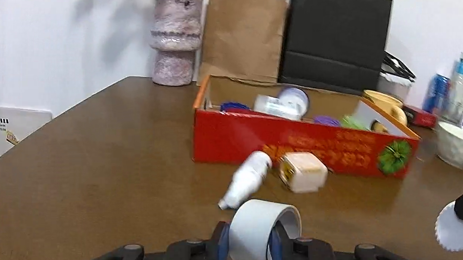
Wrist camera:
Give the 3D distance separating the table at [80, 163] and the white tape roll at [264, 235].
1. 13.7 cm
2. 63.6 cm
3. 6.4 cm
4. 29.6 cm
Answer: 4
How much is the width of the spray bottle?
1. 3.1 cm
2. 5.8 cm
3. 1.7 cm
4. 0.9 cm
Answer: 1
how wide would u say the plug adapter is
1. 11.5 cm
2. 3.0 cm
3. 5.8 cm
Answer: 3
Length of the straight line joining the spray bottle at [247, 180] and the plug adapter at [303, 172]?
1. 12.2 cm
2. 6.6 cm
Answer: 2
Which is farther away in this picture, the spray bottle or the red box?
1. the red box
2. the spray bottle
Answer: 1
